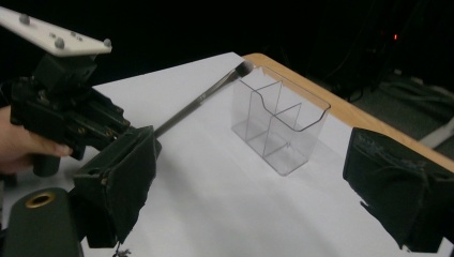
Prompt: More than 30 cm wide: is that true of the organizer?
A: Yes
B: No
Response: B

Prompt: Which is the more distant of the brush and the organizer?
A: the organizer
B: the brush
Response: A

